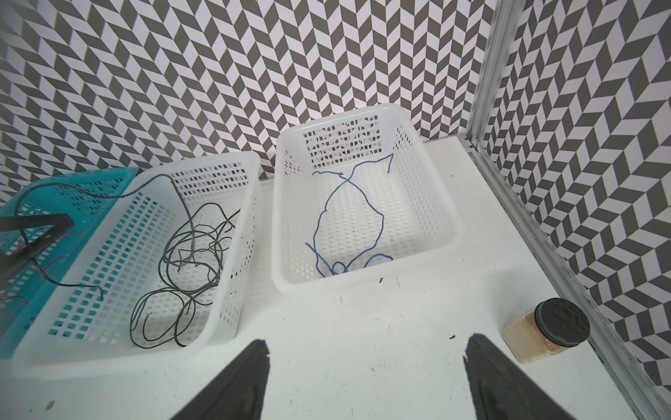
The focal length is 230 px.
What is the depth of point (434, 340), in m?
0.326
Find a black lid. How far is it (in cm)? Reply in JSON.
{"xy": [562, 322], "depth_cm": 24.6}
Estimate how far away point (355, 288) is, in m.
0.392
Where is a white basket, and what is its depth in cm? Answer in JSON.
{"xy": [341, 140], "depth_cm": 50.7}
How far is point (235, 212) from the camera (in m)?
0.532
